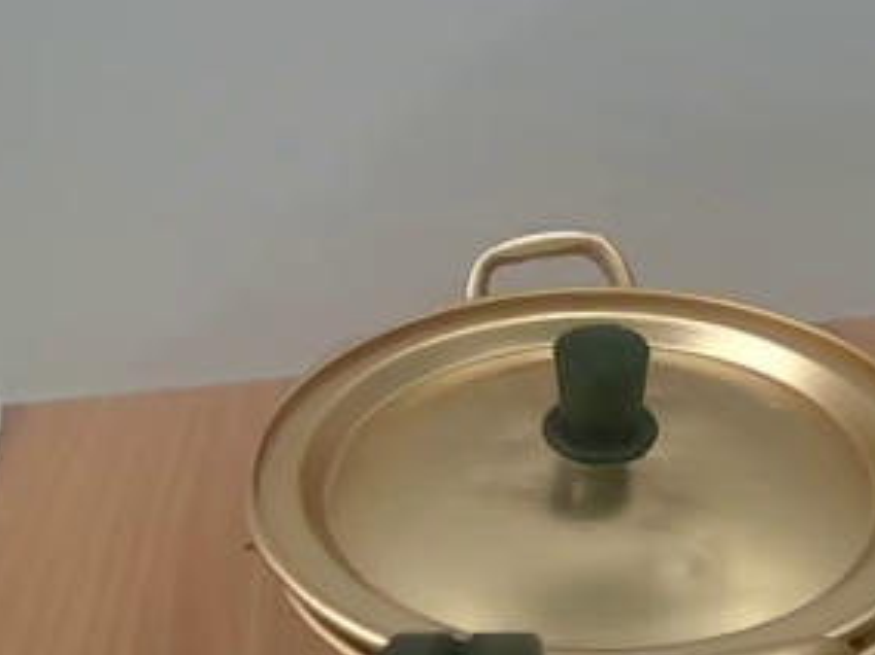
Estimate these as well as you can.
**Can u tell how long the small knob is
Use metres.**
0.033

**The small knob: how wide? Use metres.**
0.020

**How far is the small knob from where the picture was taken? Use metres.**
0.280

